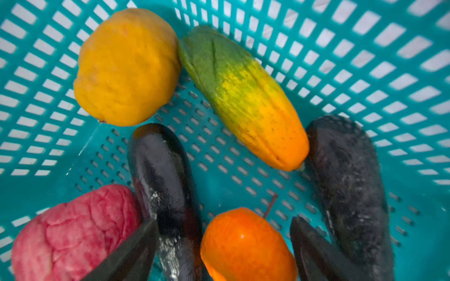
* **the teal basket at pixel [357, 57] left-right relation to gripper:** right
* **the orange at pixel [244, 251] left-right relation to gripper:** right
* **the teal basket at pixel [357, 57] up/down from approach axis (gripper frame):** up by 85 mm
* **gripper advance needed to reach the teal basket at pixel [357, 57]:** 27 mm
